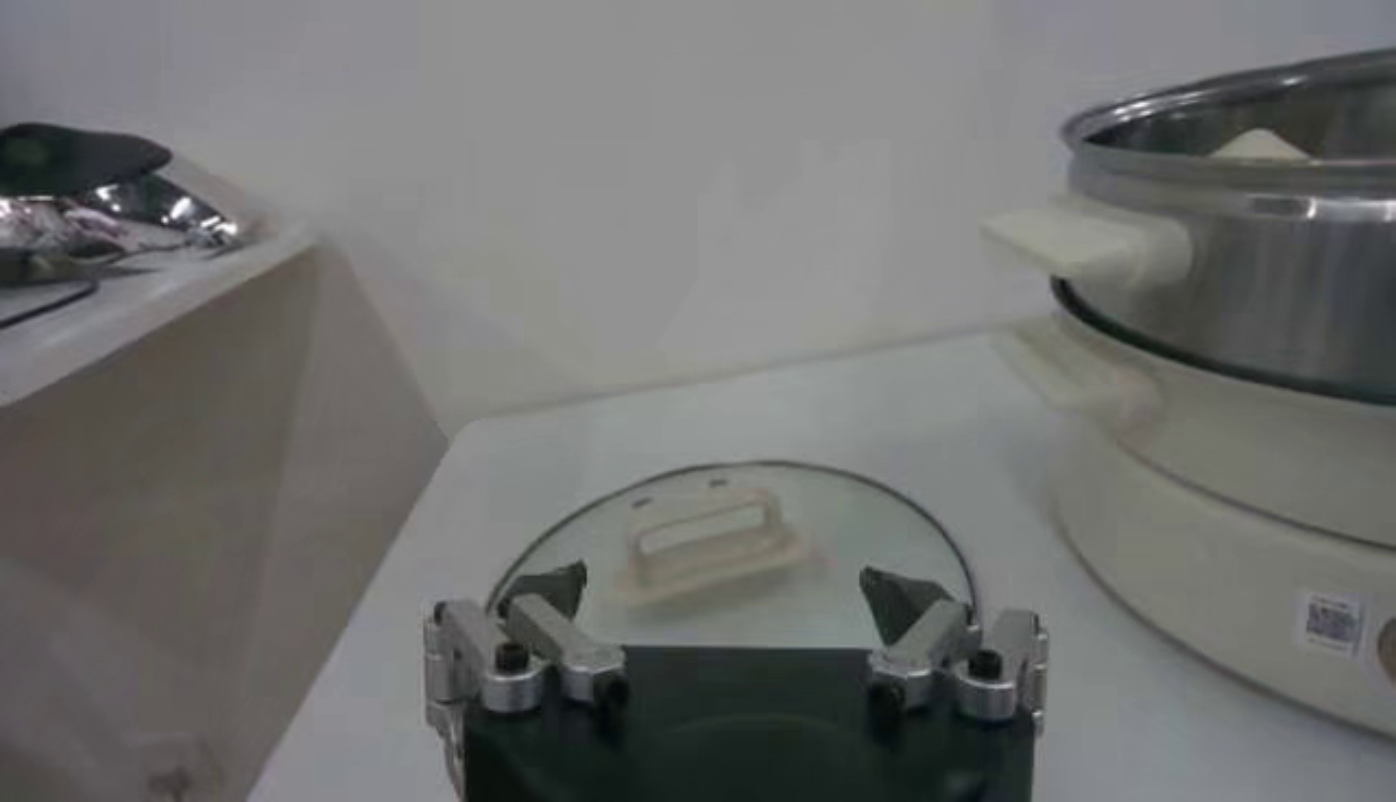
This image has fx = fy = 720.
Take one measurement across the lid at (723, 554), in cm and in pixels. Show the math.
Actual size ~ 27.3 cm
Endpoints: (524, 554), (958, 554)
Size in pixels = 958 - 524 = 434 px
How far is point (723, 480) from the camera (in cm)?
51.2
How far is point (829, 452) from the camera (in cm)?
52.9
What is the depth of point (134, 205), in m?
0.53
